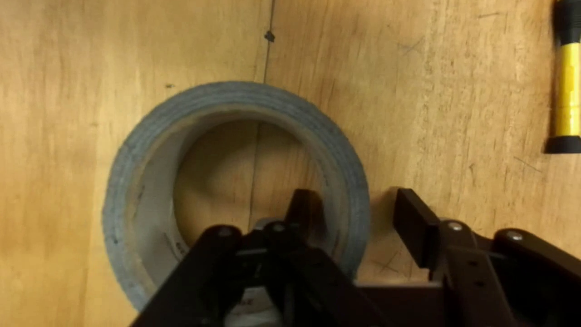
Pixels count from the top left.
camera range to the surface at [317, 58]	16cm
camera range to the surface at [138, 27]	16cm
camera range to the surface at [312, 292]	9cm
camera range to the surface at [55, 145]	16cm
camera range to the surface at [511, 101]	17cm
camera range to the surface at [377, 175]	17cm
